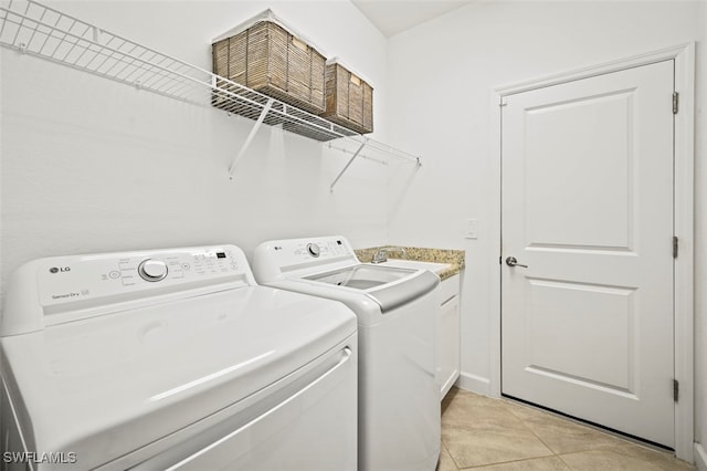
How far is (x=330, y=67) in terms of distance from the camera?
165cm

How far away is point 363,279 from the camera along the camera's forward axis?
150 centimetres

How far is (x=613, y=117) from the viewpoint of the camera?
183 cm

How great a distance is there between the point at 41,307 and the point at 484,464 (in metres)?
1.91

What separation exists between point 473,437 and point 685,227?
61.9 inches

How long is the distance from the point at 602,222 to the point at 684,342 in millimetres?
709

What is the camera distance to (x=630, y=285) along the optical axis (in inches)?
70.8

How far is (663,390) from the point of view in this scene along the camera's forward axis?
5.66 feet

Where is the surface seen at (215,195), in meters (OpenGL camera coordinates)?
(-0.61, 0.18, -1.42)

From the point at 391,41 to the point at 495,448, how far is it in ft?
9.73

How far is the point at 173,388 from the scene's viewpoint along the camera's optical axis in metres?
0.53

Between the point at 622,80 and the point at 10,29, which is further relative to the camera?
the point at 622,80

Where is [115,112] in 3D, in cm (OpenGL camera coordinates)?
(-82, 42, -110)

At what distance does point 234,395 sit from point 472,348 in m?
2.10

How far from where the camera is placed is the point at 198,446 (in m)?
0.56

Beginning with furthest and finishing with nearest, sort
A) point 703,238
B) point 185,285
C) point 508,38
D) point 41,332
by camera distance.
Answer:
1. point 508,38
2. point 703,238
3. point 185,285
4. point 41,332

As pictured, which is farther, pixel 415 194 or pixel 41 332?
pixel 415 194

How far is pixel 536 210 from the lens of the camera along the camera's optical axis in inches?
81.4

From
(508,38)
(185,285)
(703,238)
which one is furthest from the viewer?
(508,38)

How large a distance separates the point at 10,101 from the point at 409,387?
154 centimetres

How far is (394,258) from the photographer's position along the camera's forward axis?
2586mm

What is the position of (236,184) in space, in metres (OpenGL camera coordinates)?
(-0.55, 0.24, -1.51)

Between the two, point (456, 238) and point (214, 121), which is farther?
point (456, 238)
